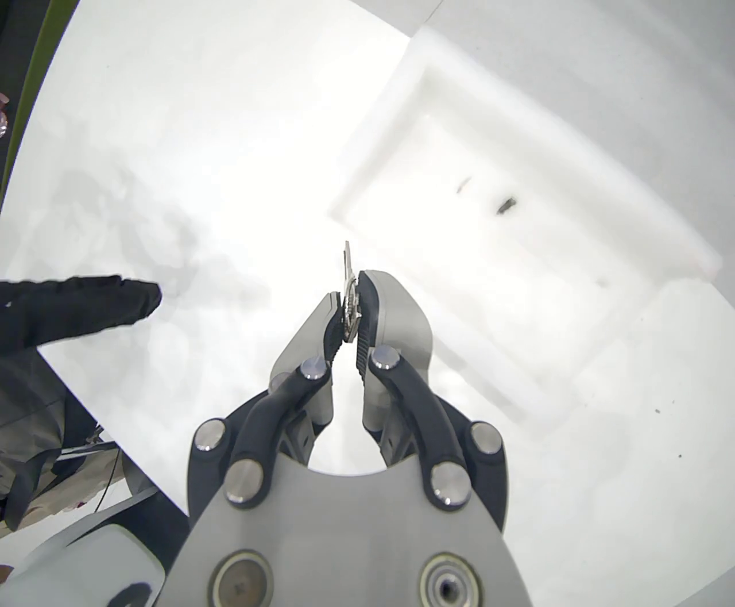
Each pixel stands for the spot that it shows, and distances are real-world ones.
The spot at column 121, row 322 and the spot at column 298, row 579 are 0.267m apart.
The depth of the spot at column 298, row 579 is 0.046m.
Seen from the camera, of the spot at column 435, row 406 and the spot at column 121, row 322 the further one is the spot at column 121, row 322.
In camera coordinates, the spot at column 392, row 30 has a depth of 0.213m.
